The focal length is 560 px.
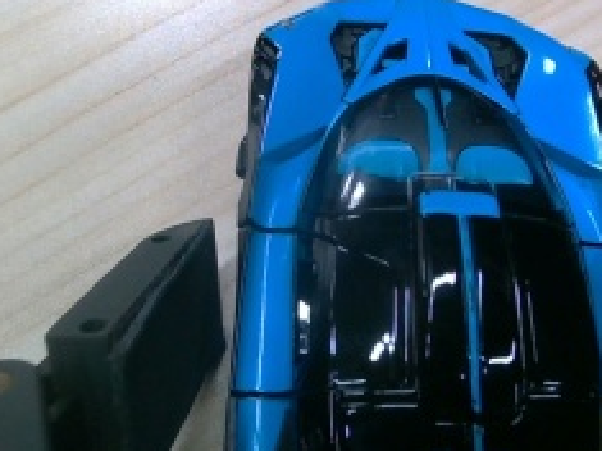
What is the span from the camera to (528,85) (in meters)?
0.09

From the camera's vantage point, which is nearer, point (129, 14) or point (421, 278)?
point (421, 278)

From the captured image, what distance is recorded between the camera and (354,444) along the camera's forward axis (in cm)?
6.1

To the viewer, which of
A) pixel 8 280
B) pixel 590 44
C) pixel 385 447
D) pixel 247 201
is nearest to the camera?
pixel 385 447

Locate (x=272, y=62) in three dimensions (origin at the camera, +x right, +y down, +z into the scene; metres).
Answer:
(-0.004, -0.027, 0.093)

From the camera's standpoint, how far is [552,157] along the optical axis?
0.08 meters

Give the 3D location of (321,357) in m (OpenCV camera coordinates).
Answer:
(0.003, 0.016, 0.066)

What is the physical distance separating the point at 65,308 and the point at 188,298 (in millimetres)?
39

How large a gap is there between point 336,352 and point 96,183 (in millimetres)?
75

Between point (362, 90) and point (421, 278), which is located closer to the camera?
point (421, 278)

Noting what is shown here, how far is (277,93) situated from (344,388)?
0.164ft

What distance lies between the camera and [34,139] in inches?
4.88

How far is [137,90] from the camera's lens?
0.422 feet

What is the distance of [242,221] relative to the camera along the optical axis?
0.267ft

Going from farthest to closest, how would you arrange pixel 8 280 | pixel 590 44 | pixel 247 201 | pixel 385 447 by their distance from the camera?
pixel 590 44
pixel 8 280
pixel 247 201
pixel 385 447

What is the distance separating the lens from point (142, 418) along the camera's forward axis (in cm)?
6.8

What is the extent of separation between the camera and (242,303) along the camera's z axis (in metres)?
0.08

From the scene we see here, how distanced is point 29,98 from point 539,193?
0.358 feet

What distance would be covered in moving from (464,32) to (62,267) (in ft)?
0.28

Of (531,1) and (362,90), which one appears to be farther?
(531,1)

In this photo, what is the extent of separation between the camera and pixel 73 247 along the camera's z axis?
0.11 metres

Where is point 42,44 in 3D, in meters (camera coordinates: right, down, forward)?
(-0.059, -0.042, 0.134)
